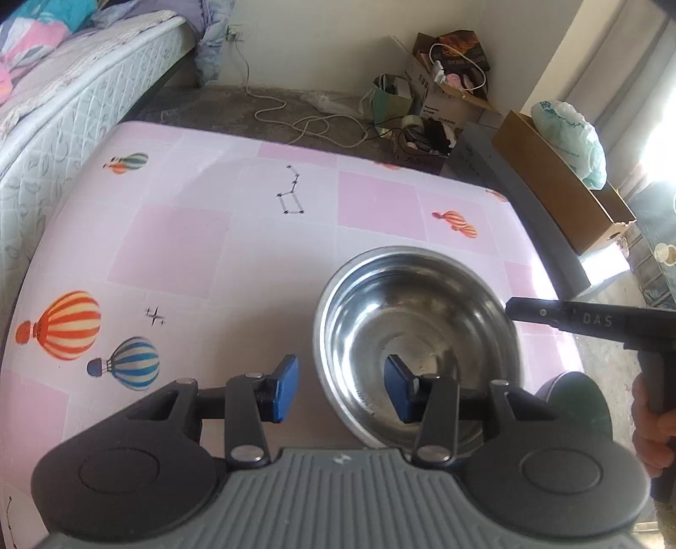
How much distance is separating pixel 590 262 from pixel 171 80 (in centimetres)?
179.8

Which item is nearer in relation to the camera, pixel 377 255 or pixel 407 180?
pixel 377 255

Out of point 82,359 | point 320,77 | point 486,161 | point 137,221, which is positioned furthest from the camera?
point 320,77

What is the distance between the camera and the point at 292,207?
311mm

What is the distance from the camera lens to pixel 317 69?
129.2 cm

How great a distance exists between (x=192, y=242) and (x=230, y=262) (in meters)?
0.04

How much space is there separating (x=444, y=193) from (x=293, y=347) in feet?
0.94

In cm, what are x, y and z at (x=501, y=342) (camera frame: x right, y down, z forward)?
(11.3, 3.8, 20.0)

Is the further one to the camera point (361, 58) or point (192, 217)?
point (361, 58)

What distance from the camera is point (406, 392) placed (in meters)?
0.10

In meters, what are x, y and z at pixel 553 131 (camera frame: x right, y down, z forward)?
(0.548, -0.405, 0.598)

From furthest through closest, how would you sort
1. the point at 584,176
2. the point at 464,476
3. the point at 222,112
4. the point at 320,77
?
the point at 320,77 > the point at 222,112 > the point at 584,176 > the point at 464,476

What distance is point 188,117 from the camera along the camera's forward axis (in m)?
1.10

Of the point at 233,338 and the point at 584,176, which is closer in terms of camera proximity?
the point at 233,338

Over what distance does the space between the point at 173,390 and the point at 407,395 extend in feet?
0.25

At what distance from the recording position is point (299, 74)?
1.31m

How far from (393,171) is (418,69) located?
1168 millimetres

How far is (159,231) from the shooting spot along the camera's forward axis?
0.26 metres

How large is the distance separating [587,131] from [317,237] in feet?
2.48

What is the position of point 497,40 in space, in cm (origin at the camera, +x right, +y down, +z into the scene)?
(69.7, -109.9, 93.5)

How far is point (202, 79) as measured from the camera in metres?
1.16

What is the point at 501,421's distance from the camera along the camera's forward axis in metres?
0.07

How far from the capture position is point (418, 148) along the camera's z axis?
1148 mm
